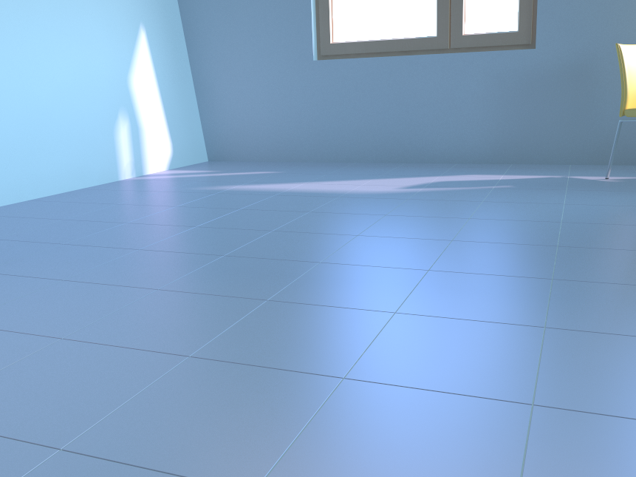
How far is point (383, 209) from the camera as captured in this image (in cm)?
294

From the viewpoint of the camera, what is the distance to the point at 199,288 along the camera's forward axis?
189cm

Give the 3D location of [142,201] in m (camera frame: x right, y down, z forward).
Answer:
(-0.91, -0.19, 3.38)

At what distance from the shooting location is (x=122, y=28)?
4.25 meters

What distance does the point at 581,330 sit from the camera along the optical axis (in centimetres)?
148

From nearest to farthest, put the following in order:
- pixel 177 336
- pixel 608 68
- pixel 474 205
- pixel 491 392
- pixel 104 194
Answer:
pixel 491 392 < pixel 177 336 < pixel 474 205 < pixel 104 194 < pixel 608 68

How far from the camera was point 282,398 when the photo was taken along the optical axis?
3.97 ft

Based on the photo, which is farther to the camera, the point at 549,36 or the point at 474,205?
the point at 549,36

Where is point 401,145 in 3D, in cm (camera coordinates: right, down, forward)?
(57, -64, 450)

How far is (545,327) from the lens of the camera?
4.97 feet

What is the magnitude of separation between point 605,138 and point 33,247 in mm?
3293

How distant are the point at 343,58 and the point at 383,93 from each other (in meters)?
0.40

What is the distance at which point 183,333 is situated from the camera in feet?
5.09

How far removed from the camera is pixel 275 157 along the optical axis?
4867mm

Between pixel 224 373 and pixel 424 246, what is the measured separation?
3.68ft

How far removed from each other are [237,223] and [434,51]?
2268 mm

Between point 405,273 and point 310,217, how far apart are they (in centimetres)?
94

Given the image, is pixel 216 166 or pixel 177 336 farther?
pixel 216 166

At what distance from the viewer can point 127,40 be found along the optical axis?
14.1ft

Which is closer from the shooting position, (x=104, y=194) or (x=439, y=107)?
(x=104, y=194)

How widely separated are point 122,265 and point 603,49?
10.4 feet

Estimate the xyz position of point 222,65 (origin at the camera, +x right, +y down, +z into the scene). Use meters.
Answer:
(-0.71, -1.28, 4.85)

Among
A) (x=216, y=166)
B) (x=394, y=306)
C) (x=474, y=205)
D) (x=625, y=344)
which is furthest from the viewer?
(x=216, y=166)
